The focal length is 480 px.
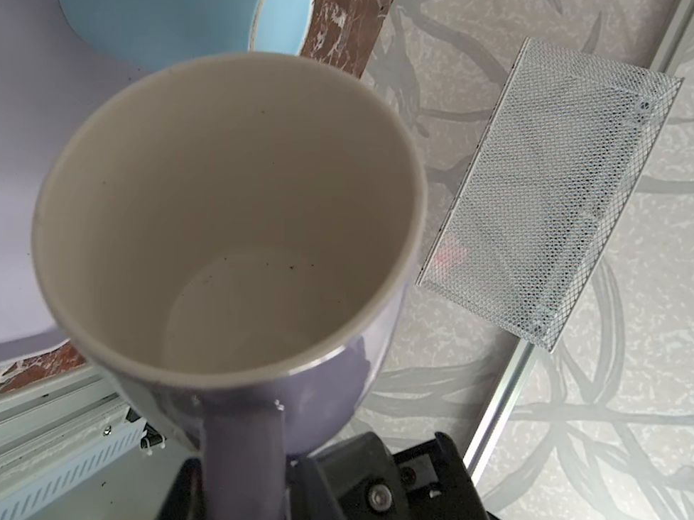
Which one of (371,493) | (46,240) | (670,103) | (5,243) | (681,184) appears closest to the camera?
(46,240)

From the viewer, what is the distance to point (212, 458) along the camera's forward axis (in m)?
0.077

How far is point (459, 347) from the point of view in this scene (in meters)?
0.810

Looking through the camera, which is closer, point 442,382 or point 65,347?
point 65,347

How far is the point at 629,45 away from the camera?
0.747 meters

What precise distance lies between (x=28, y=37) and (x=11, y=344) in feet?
0.566

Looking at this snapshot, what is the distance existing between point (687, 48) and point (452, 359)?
20.33 inches

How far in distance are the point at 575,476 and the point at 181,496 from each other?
827 mm

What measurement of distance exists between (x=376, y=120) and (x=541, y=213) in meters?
0.701

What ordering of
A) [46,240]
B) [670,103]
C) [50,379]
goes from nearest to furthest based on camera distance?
1. [46,240]
2. [50,379]
3. [670,103]

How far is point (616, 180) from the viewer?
71.5 centimetres

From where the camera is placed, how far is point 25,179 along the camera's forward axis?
224mm

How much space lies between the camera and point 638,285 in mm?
766

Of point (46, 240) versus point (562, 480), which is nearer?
point (46, 240)

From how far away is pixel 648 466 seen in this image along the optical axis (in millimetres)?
776

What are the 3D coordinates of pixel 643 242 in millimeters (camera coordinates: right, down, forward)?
(398, -29, 763)

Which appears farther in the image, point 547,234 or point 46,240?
point 547,234

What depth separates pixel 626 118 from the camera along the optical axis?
2.330 ft

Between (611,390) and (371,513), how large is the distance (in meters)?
0.721

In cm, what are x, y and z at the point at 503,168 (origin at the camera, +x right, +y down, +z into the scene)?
(22.1, -13.1, 76.1)

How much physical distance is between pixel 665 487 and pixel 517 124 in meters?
0.499

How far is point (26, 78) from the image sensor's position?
0.655 ft

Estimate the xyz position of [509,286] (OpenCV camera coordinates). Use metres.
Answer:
(0.225, 0.031, 0.767)
